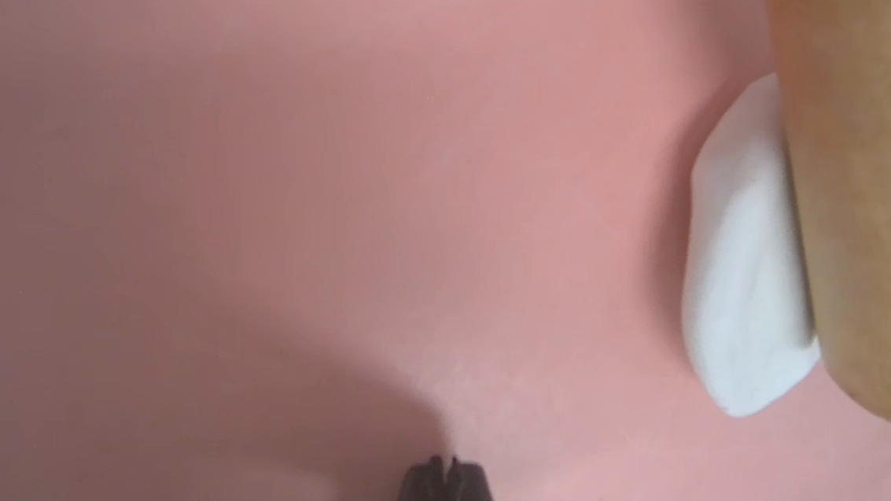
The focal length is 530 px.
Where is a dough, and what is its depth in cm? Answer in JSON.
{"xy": [748, 325], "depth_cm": 10.7}
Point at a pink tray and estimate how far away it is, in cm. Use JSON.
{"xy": [203, 122], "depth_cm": 7.7}
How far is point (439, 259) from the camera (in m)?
0.094
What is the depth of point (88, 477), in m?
0.077
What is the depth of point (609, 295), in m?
0.109
